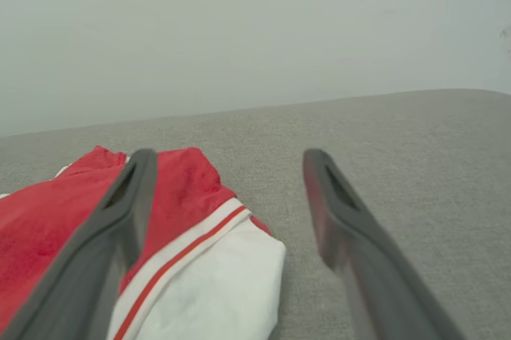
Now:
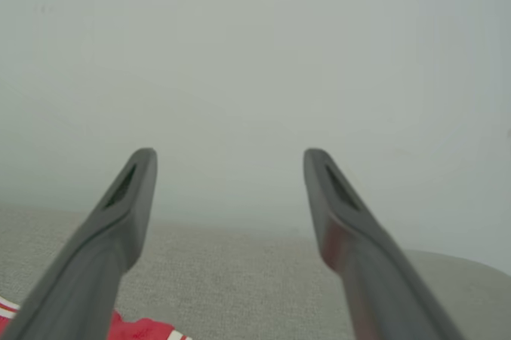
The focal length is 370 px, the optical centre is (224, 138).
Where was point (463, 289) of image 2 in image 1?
[462, 103]
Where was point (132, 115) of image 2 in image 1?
[135, 31]
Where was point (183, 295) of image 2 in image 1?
[225, 146]
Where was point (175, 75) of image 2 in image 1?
out of view
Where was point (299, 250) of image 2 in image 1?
[314, 105]
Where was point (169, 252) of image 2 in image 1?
[203, 126]
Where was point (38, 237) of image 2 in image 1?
[85, 139]
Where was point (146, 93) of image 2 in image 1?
[143, 6]
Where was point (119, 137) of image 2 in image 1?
[128, 56]
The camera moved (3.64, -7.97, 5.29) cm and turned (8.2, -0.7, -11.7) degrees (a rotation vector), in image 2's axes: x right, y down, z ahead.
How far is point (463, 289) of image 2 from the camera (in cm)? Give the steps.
In image 1: (462, 103)
Lens distortion: too large to triangulate
Depth ~ 38.0 cm
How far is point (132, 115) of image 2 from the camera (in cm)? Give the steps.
In image 1: (135, 31)
Lens distortion: small
With the camera's turn undone = (135, 31) rotated by (-8.2, 0.7, 11.7) degrees = (160, 72)
Disparity in y = 72 - 115 = -43 px
Pixels from centre = 72 - 138 = -66 px
Depth = (focal length * move down - pixels from centre * move ahead) / disparity = (370 * (-7.97) - (-66) * 5.29) / (-43) = (-2948.9 - (-349.14)) / (-43) = -2599.76 / (-43) = 60.5 cm
